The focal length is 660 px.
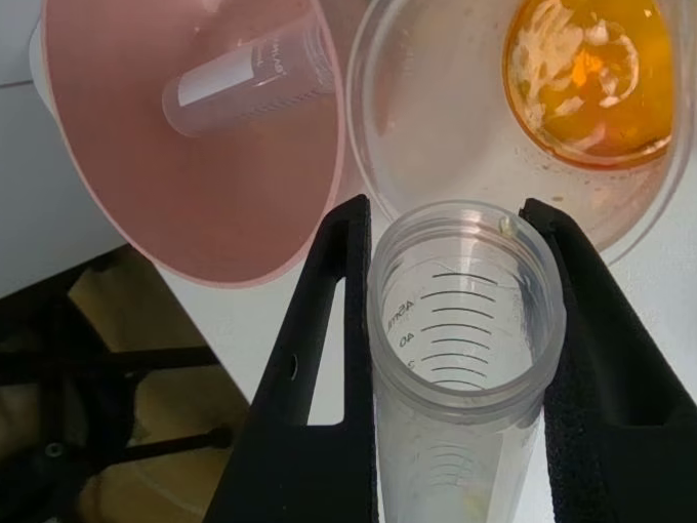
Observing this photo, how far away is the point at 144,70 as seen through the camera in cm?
30.1

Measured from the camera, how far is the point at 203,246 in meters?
0.288

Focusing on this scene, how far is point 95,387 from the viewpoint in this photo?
111.5 centimetres

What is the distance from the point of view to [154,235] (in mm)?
288

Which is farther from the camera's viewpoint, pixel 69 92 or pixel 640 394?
pixel 69 92

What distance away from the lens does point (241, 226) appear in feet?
0.978

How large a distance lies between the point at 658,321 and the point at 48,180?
0.511 metres

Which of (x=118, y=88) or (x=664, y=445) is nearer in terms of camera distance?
(x=664, y=445)

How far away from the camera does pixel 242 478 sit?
75 millimetres

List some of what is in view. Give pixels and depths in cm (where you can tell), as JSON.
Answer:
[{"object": "held tube", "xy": [465, 344]}, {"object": "beaker", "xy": [448, 107]}, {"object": "bowl", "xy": [152, 168], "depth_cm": 30.4}]

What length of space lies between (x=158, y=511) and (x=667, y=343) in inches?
62.69

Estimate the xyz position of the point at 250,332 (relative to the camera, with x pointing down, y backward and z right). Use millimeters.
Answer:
(41, -392, -56)

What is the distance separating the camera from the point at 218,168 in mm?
315

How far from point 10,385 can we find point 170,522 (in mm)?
774

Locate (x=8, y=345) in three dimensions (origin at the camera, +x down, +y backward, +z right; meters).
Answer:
(0.121, -0.993, -0.492)

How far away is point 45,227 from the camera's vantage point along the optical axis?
0.671 m

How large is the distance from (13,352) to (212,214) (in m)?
0.817

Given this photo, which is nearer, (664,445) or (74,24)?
(664,445)
